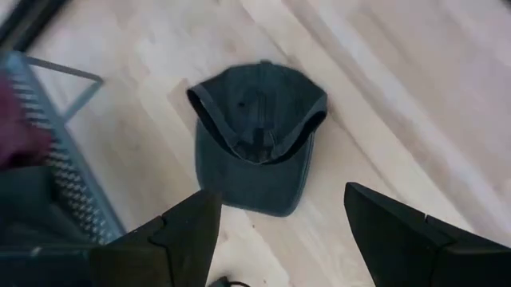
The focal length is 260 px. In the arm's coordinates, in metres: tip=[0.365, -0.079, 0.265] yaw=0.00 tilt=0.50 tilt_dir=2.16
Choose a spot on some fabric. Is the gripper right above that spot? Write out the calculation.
Fabric: at (25, 140)
Where the gripper would land: (321, 171)
Error right in the picture ≈ -0.314 m
Error up in the picture ≈ 0.039 m
Picture right, in the arm's axes = (cos(yaw), sin(yaw)) = (cos(0.00), sin(0.00)) = (1.000, 0.000)
Picture up, in the arm's axes = (-sin(yaw), cos(yaw)) = (0.000, 1.000)
Move = error right × picture right + error up × picture up = -0.314 × (1.000, 0.000) + 0.039 × (0.000, 1.000) = (-0.314, 0.039) m
New position = tip + move = (0.365, -0.079) + (-0.314, 0.039) = (0.051, -0.040) m
Distance to move = √((-0.314)² + 0.039²) = 0.316 m
Lined up (within 0.02 m)? 0.316 ≥ 0.02, so no
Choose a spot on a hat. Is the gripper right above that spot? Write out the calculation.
Hat: at (259, 104)
Where the gripper would land: (321, 171)
Error right in the picture ≈ -0.080 m
Error up in the picture ≈ 0.096 m
Picture right, in the arm's axes = (cos(yaw), sin(yaw)) = (cos(0.00), sin(0.00)) = (1.000, 0.000)
Picture up, in the arm's axes = (-sin(yaw), cos(yaw)) = (0.000, 1.000)
Move = error right × picture right + error up × picture up = -0.080 × (1.000, 0.000) + 0.096 × (0.000, 1.000) = (-0.080, 0.096) m
New position = tip + move = (0.365, -0.079) + (-0.080, 0.096) = (0.285, 0.017) m
Distance to move = √((-0.080)² + 0.096²) = 0.125 m
Lined up (within 0.02 m)? 0.125 ≥ 0.02, so no
